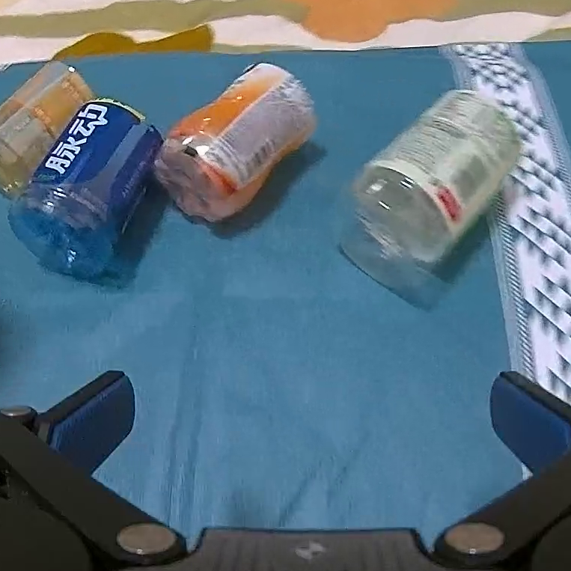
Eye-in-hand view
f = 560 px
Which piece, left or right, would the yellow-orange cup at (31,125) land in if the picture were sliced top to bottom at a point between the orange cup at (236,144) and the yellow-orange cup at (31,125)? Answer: left
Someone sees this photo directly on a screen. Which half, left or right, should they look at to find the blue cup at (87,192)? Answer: left
